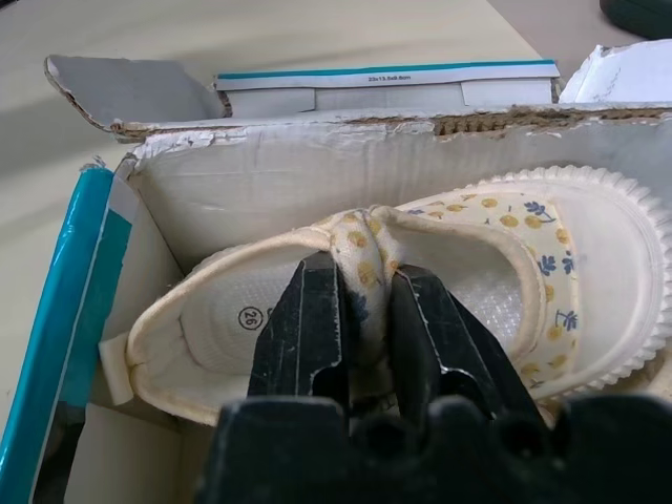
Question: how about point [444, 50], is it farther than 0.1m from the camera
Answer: Yep.

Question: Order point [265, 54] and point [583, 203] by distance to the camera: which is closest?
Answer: When point [265, 54] and point [583, 203] are compared by distance to the camera, the closer is point [583, 203].

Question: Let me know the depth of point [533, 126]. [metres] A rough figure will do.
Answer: The estimated depth of point [533, 126] from the camera is 0.12m.

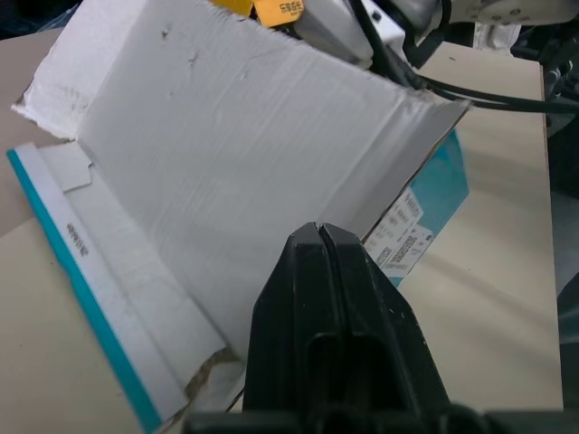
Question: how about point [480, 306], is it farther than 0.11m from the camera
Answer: Yep.

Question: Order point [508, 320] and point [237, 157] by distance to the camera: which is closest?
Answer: When point [508, 320] and point [237, 157] are compared by distance to the camera, the closer is point [237, 157].

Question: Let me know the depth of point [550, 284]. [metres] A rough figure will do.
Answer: The estimated depth of point [550, 284] from the camera is 0.26m.

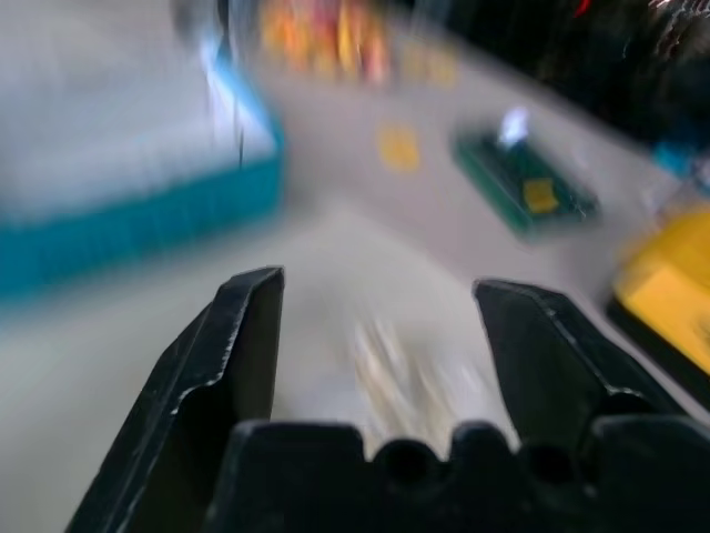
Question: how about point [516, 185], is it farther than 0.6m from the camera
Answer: Nope.

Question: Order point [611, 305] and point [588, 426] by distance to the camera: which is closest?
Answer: When point [611, 305] and point [588, 426] are compared by distance to the camera, the closer is point [588, 426].

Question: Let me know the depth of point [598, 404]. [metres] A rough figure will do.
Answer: The estimated depth of point [598, 404] from the camera is 0.06m.

